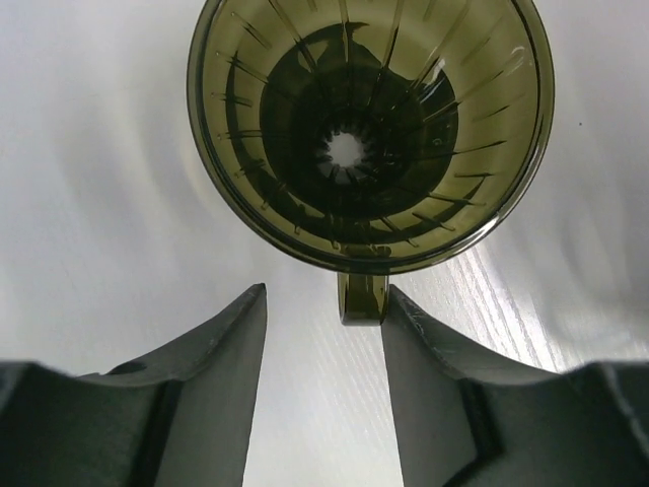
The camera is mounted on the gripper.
What's the z-distance of the surface at <386, 390> from the camera, in m?
0.197 metres
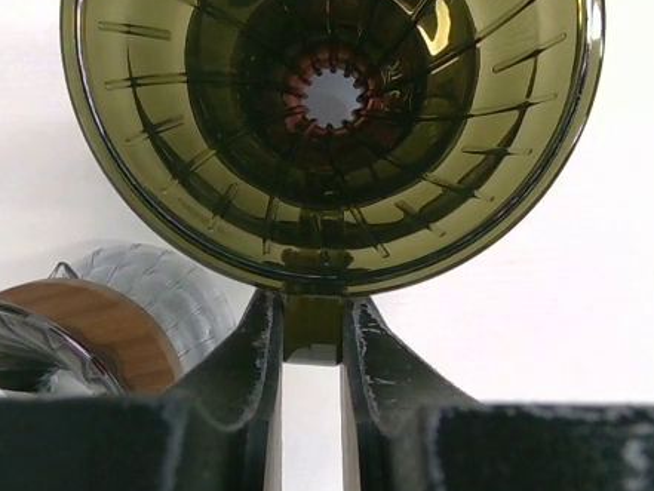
What's the z-distance of the surface at <571, 364> from the camera, in m?
0.335 metres
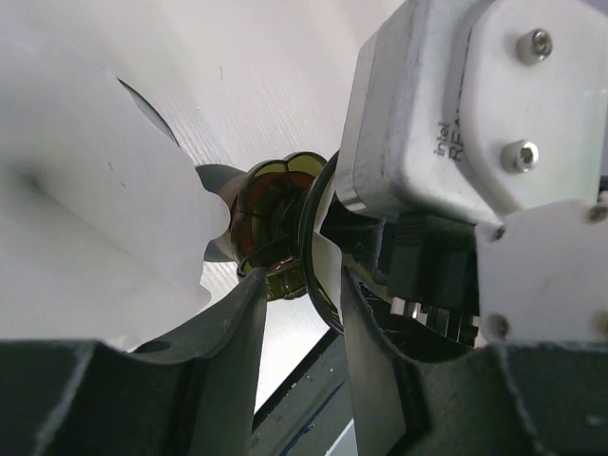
What's the z-distance of the surface at <326, 364> from the camera, in m?
0.464 metres
